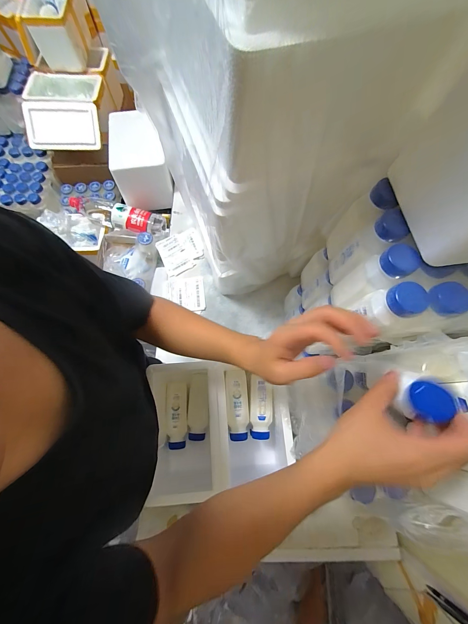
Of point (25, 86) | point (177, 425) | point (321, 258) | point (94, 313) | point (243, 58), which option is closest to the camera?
point (243, 58)

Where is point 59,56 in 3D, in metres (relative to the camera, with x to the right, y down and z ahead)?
(-0.611, -0.893, 0.866)

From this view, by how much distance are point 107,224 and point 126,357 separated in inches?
27.54

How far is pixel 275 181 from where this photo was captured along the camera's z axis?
311mm

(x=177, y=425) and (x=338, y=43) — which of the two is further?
(x=177, y=425)

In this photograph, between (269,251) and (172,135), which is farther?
(172,135)

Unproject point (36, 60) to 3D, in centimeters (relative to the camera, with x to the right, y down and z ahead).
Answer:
(-69.7, -88.5, 87.2)

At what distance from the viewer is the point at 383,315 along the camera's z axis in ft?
1.004

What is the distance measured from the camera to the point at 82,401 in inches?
9.01

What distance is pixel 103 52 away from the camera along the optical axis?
35.94 inches

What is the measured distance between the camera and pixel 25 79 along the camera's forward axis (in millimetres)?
884

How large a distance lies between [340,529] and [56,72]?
1.666m

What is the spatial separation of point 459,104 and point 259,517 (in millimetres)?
456

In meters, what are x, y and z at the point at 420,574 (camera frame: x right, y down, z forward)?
(0.439, 0.619, 0.582)

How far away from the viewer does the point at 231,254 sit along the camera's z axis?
0.486 metres

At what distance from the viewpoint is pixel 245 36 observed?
189 millimetres

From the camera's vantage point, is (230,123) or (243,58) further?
(230,123)

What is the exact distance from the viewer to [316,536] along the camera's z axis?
564mm

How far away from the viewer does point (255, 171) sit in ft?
0.930

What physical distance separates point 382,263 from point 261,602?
141.7 cm

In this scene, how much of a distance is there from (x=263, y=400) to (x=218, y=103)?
0.518m

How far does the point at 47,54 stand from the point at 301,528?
1630 millimetres

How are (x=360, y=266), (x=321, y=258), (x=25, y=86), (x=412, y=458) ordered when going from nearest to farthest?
1. (x=412, y=458)
2. (x=360, y=266)
3. (x=321, y=258)
4. (x=25, y=86)
